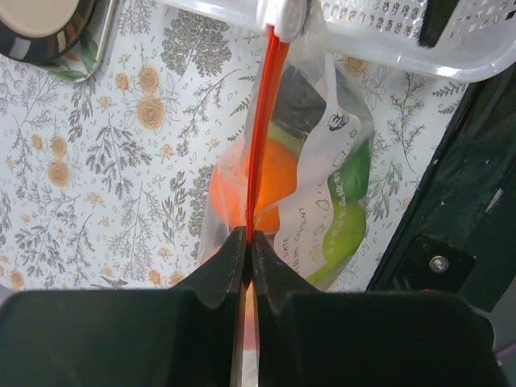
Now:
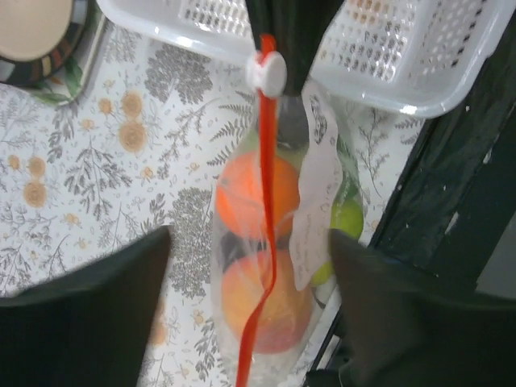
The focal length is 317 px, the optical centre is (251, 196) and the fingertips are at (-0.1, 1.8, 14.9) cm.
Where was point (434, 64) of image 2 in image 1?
[483, 19]
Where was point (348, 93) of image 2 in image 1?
[380, 56]
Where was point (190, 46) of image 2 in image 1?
[206, 11]
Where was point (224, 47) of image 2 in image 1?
[243, 10]
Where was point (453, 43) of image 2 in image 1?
out of view
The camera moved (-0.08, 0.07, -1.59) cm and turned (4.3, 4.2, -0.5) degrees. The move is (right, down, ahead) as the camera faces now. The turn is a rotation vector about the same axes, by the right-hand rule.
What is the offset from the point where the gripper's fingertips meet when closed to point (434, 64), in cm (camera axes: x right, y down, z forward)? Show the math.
Match in image 1: (483, 19)
Lens distortion: small
Corrected for the turn = (483, 19) rotated by (-4.3, -4.2, 0.5) degrees = (443, 58)
Disparity in x = 443 − 434 = 9 px, too small to triangulate
Depth by eye ≈ 29.4 cm
Right of the camera ≈ 17.2 cm
Down from the camera ≈ -12.4 cm
From the fingertips = (right, down, depth) − fingertips = (17.2, -12.4, 29.4) − (-0.1, 1.8, 14.9) = (17.3, -14.2, 14.5) cm
Would closing now pinch that exact spot? no
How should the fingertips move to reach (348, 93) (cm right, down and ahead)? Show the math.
Match in image 1: (380, 56)
Lens distortion: small
Corrected for the turn = (380, 56) rotated by (-4.3, -4.2, 0.5) degrees = (351, 88)
Disparity in y = 88 − 93 = -5 px, too small to triangulate
Depth by eye ≈ 26.8 cm
Right of the camera = (x − centre x) × depth ÷ focal length = (348 − 251) × 26.8 ÷ 317 = 8.2 cm
Down from the camera = (y − centre y) × depth ÷ focal length = (93 − 196) × 26.8 ÷ 317 = -8.7 cm
From the fingertips = (right, down, depth) − fingertips = (8.2, -8.7, 26.8) − (-0.1, 1.8, 14.9) = (8.3, -10.5, 11.9) cm
Would closing now pinch that exact spot? no
